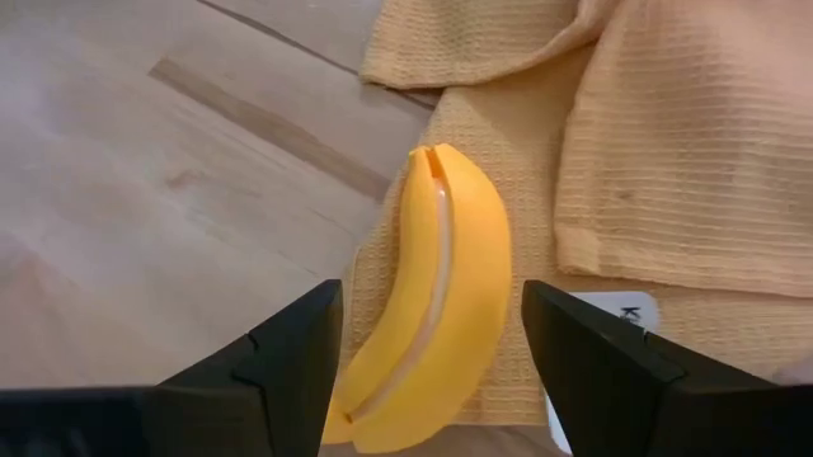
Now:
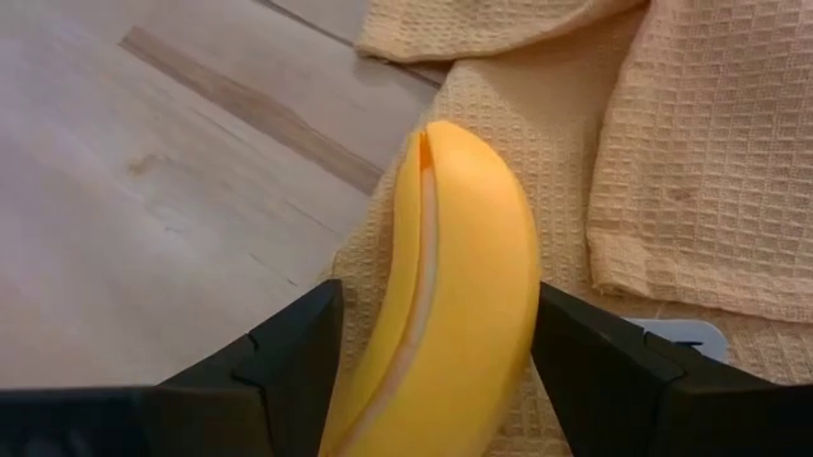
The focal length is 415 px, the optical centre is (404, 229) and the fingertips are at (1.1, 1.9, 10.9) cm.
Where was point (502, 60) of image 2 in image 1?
[482, 88]
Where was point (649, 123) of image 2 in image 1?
[599, 139]
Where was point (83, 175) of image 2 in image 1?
[126, 188]
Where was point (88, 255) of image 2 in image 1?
[135, 255]
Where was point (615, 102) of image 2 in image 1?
[572, 122]
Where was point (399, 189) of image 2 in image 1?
[406, 198]
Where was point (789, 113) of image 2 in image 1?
[702, 131]
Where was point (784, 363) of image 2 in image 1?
[698, 320]
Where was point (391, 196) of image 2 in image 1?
[398, 203]
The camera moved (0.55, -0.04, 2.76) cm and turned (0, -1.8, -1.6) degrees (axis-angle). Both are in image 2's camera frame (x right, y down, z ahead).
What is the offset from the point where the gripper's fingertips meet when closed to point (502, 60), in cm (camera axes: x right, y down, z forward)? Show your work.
Match in image 1: (482, 88)
Lens distortion: small
Without the rotation = (482, 88) rotated by (0, 1.8, 1.6) degrees = (500, 90)
Shift in y = 90 - 60 = 30 px
Pixels from centre = 90 - 229 = -139 px
Depth = (focal length × move down - pixels from centre × move ahead) / shift = (415 × (-0.04) - (-139) × 2.76) / 30 = (-16.6 - (-383.64)) / 30 = 367.04 / 30 = 12.2 cm
Right of the camera = (x - centre x) × depth / focal length = (502 - 404) × 12.2 / 415 = 2.9 cm
Down from the camera = (y - centre y) × depth / focal length = (60 - 229) × 12.2 / 415 = -5.0 cm
From the fingertips = (right, down, depth) - fingertips = (2.9, -5.0, 12.2) - (1.1, 1.9, 10.9) = (1.8, -6.9, 1.3) cm
Would closing now pinch that exact spot? no
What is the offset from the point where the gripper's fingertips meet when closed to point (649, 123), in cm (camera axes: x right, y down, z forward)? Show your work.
Match in image 1: (599, 139)
Lens distortion: small
Without the rotation = (599, 139) rotated by (0, 1.8, 1.6) degrees = (618, 143)
Shift in x = 618 - 649 = -31 px
Pixels from centre = 618 - 404 = 214 px
Depth = (focal length × move right - pixels from centre × move ahead) / shift = (415 × 0.55 - 214 × 2.76) / (-31) = (228.25 - 590.64) / (-31) = -362.39 / (-31) = 11.7 cm
Right of the camera = (x - centre x) × depth / focal length = (649 - 404) × 11.7 / 415 = 6.9 cm
Down from the camera = (y - centre y) × depth / focal length = (123 - 229) × 11.7 / 415 = -3.0 cm
From the fingertips = (right, down, depth) - fingertips = (6.9, -3.0, 11.7) - (1.1, 1.9, 10.9) = (5.8, -4.9, 0.8) cm
Would closing now pinch that exact spot? no
